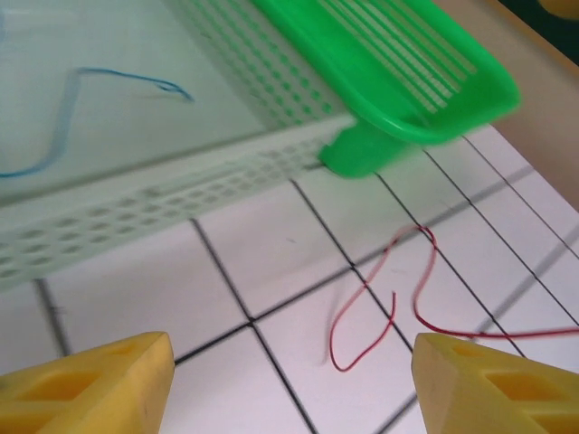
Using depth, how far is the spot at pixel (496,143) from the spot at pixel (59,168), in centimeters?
53 centimeters
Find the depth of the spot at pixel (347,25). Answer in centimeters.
49 centimeters
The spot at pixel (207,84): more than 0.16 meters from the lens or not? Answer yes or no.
yes
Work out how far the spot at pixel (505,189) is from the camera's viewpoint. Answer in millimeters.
449 millimeters
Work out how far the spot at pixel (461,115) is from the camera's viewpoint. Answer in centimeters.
42 centimeters
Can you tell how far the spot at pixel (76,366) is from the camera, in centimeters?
7 centimeters
